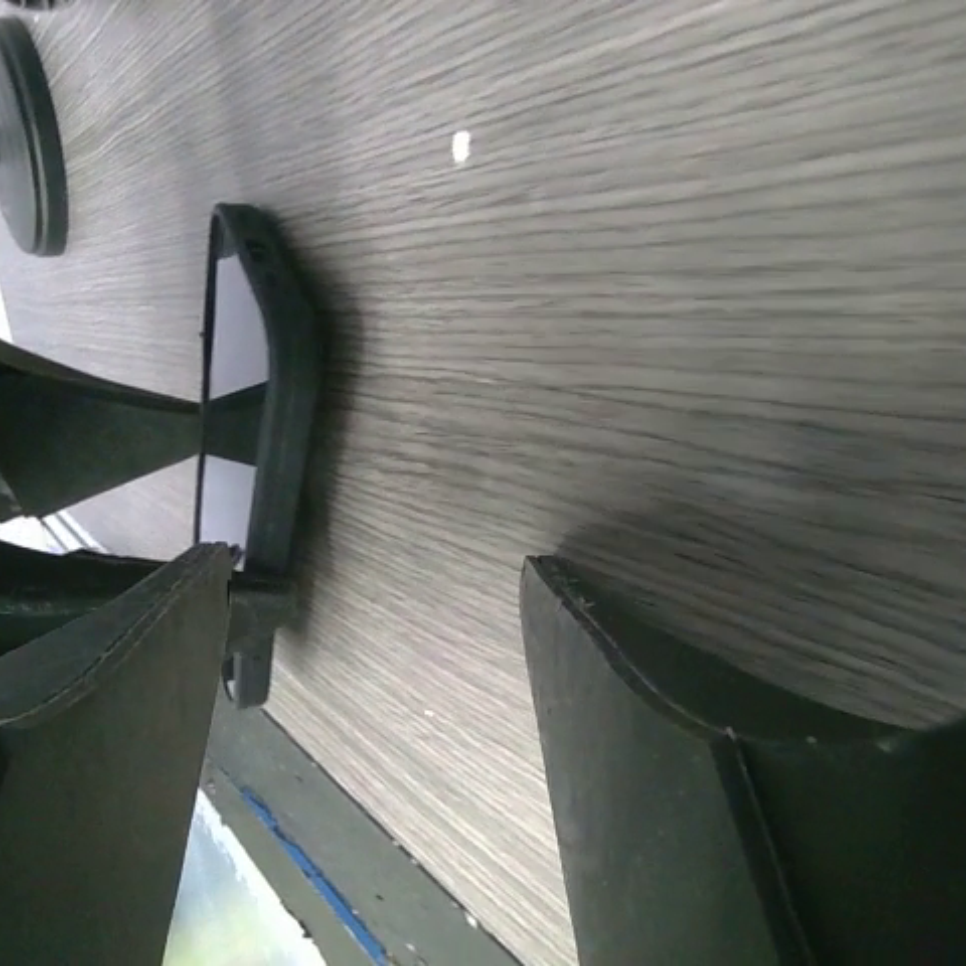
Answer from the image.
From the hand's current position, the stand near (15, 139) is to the left.
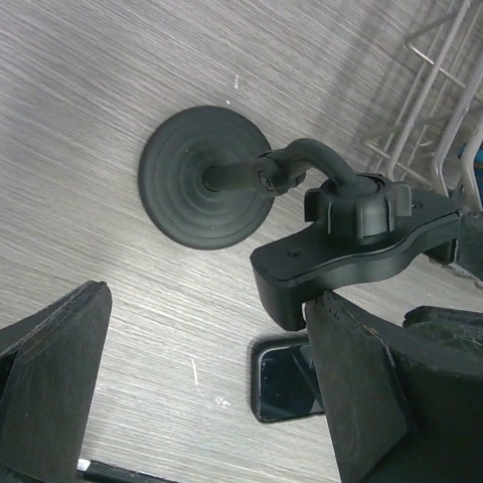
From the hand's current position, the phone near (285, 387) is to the right.
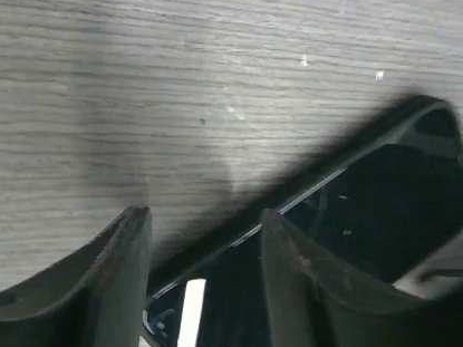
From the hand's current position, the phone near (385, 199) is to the right.
